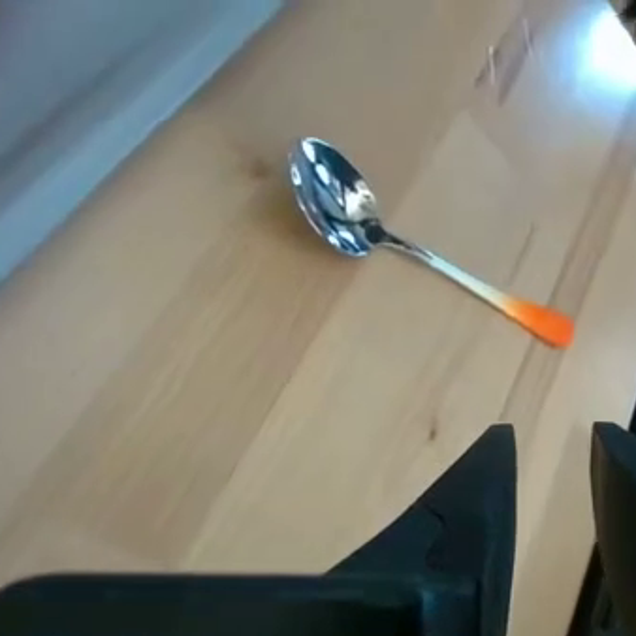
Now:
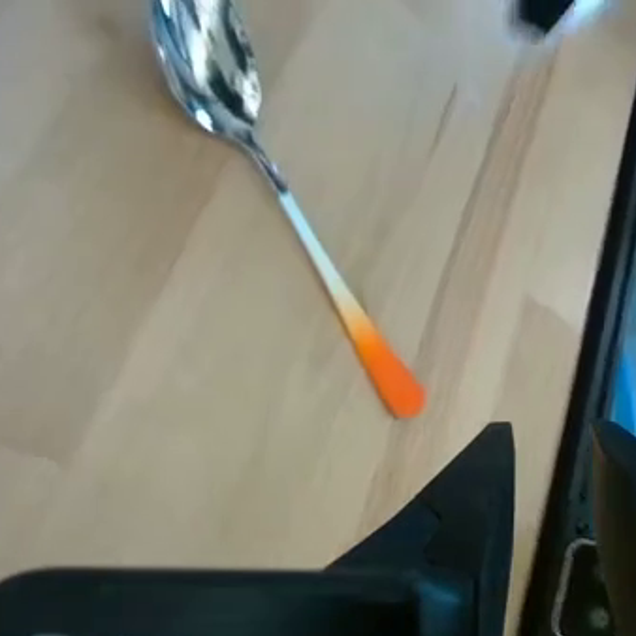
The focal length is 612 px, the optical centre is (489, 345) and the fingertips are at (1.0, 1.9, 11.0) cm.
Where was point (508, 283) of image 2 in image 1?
[561, 408]
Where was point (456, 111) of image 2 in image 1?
[534, 245]
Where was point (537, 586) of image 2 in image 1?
out of view
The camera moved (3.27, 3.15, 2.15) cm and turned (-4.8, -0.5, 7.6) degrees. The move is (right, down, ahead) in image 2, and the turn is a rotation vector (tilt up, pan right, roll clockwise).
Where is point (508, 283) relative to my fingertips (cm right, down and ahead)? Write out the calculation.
In image 1: (561, 408)
Lens distortion: small
Corrected for the turn = (561, 408) rotated by (4.8, 0.5, -7.6) degrees = (570, 346)
Parallax in y = 346 - 283 = 63 px
Pixels from centre = 346 - 345 = 1 px
Depth = (focal length * move down - pixels from centre * move ahead) / parallax = (612 * 3.15 - 1 * 2.15) / 63 = (1927.8 - 2.15) / 63 = 1925.65 / 63 = 30.6 cm
Right of the camera = (x - centre x) * depth / focal length = (508 - 489) * 30.6 / 612 = 0.9 cm
Down from the camera = (y - centre y) * depth / focal length = (283 - 345) * 30.6 / 612 = -3.1 cm
From the fingertips = (right, down, depth) - fingertips = (0.9, -3.1, 30.6) - (1.0, 1.9, 11.0) = (-0.1, -5.0, 19.6) cm
Between the fingers? no
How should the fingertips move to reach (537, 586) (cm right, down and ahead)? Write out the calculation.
In image 1: out of view, so can't triangulate
Depth: about 27.9 cm
Right of the camera = (x - centre x) * depth / focal length = (537 - 489) * 27.9 / 612 = 2.2 cm
Down from the camera = (y - centre y) * depth / focal length = (586 - 345) * 27.9 / 612 = 11.0 cm
From the fingertips = (right, down, depth) - fingertips = (2.2, 11.0, 27.9) - (1.0, 1.9, 11.0) = (1.2, 9.1, 16.9) cm
Between the fingers? no
